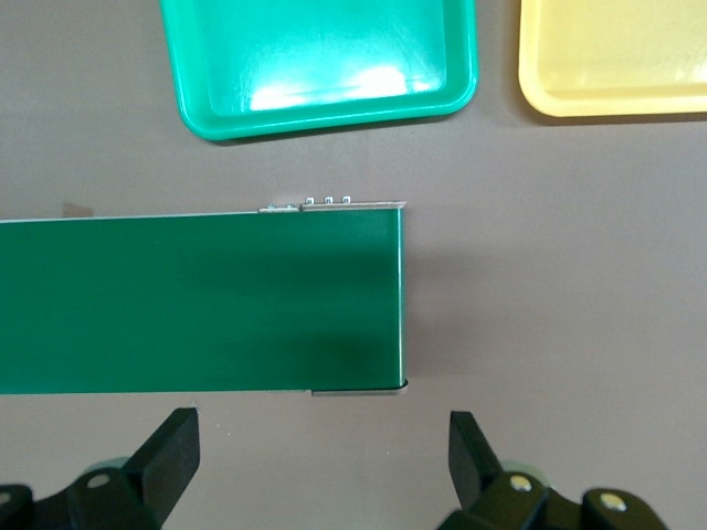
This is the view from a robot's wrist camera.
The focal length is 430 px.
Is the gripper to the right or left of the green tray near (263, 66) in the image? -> Right
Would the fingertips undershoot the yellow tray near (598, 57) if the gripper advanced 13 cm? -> Yes
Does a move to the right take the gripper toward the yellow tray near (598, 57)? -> Yes
